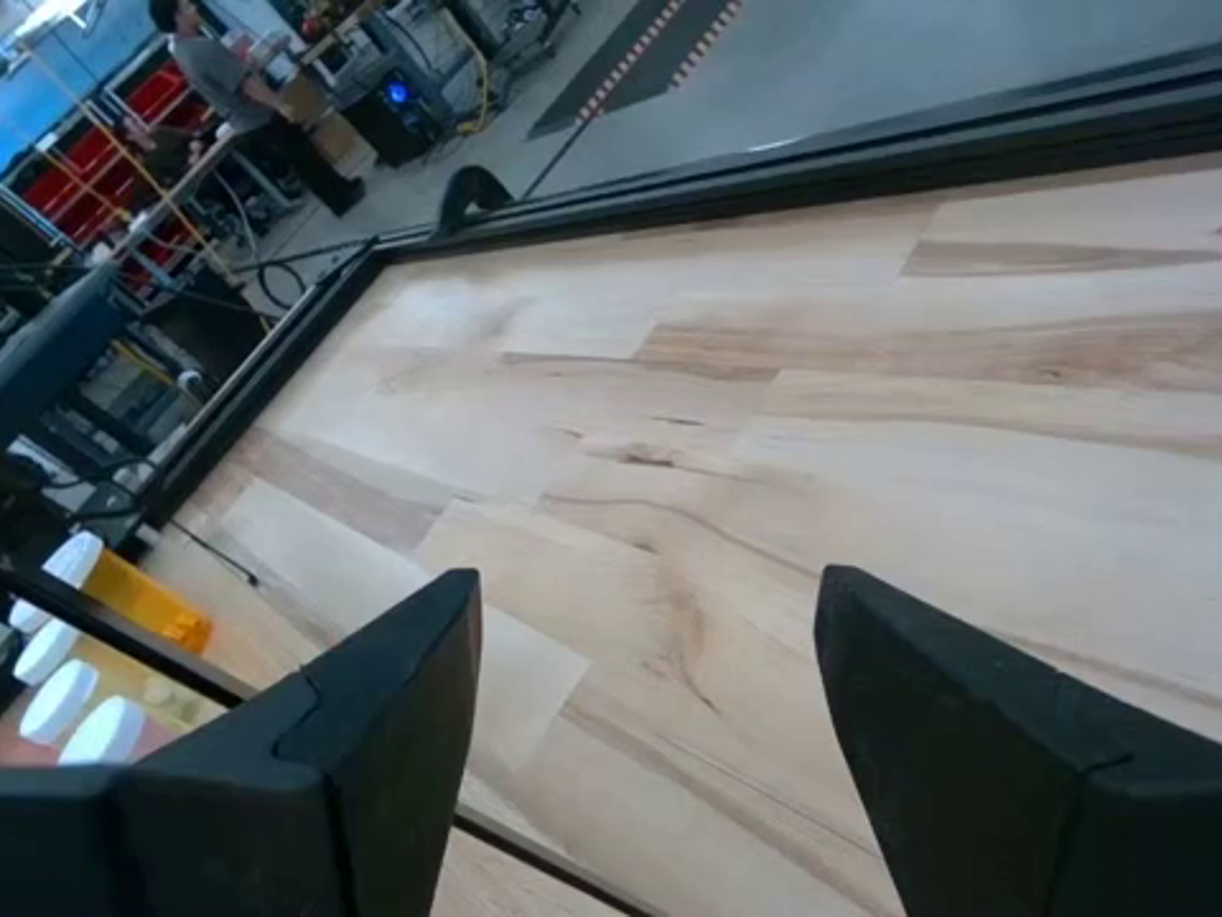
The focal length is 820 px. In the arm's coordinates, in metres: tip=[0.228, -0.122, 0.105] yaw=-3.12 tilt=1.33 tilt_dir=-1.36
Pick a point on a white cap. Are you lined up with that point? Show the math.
White cap: pixel (52, 711)
Spot straight below the gripper: (969, 912)
Gap right in the image ≈ -0.220 m
Gap up in the image ≈ 0.078 m
Image right, in the arm's axes = (cos(yaw), sin(yaw)) = (cos(-3.12), sin(-3.12)) = (-1.000, -0.022)
Image up, in the arm's axes = (-sin(yaw), cos(yaw)) = (0.022, -1.000)
Move = gap right × image right + gap up × image up = -0.220 × (-1.000, -0.022) + 0.078 × (0.022, -1.000) = (0.222, -0.073) m
Target = tip + move = (0.228, -0.122) + (0.222, -0.073) = (0.450, -0.195) m
Distance to move = √(0.222² + (-0.073)²) = 0.234 m
Lined up (within 0.02 m)? 0.234 ≥ 0.02, so no
